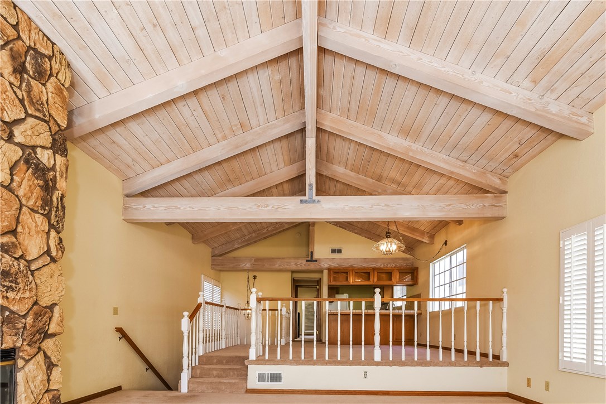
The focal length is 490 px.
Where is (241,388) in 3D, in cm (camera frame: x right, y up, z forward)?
(-78, -237, 627)

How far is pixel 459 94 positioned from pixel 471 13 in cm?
93

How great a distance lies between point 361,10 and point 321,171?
14.1 ft

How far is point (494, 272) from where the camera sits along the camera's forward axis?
6.76 meters

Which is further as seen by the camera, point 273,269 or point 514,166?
point 273,269

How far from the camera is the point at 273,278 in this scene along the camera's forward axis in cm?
1288

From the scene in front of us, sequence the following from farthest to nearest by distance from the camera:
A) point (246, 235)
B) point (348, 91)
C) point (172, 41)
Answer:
point (246, 235) > point (348, 91) > point (172, 41)

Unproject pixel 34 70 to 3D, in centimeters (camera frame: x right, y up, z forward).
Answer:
(-205, 101, 377)

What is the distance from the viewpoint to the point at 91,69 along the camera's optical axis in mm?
4461

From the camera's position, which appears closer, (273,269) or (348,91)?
(348,91)

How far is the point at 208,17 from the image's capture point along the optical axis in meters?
4.40

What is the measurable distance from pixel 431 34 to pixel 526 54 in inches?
32.0

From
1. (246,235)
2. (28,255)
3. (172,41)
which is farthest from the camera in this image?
(246,235)

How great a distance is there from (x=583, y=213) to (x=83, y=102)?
484 centimetres

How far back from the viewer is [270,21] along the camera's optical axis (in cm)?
473

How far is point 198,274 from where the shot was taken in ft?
35.6

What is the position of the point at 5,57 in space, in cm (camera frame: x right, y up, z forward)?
(-207, 101, 345)

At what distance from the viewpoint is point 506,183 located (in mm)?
6395

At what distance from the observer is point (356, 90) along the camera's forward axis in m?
5.71

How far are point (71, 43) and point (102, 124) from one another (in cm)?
96

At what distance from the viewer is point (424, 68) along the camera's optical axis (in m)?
4.66

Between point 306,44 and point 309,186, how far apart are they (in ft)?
7.92

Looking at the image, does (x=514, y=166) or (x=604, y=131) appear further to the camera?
(x=514, y=166)
